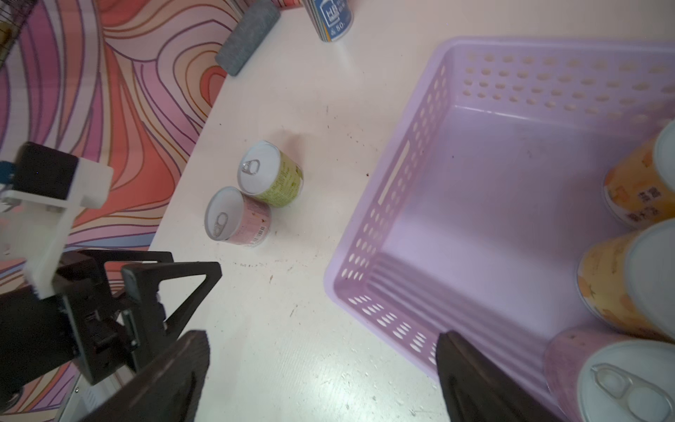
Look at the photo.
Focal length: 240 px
How far off is the green-labelled can near (271, 175) from the pink-labelled can near (237, 215)?
A: 0.071 m B: 0.037 m
A: 0.071 m
How far from the camera would you say the lavender basket near (402, 175) is?
A: 0.397 m B: 0.251 m
B: 0.251 m
What's the camera's distance to the pink-labelled can near (237, 215)?
A: 0.568 m B: 0.326 m
B: 0.326 m
Guess how far pixel (423, 349) is from the lens.
A: 0.189 m B: 0.108 m
A: 0.189 m
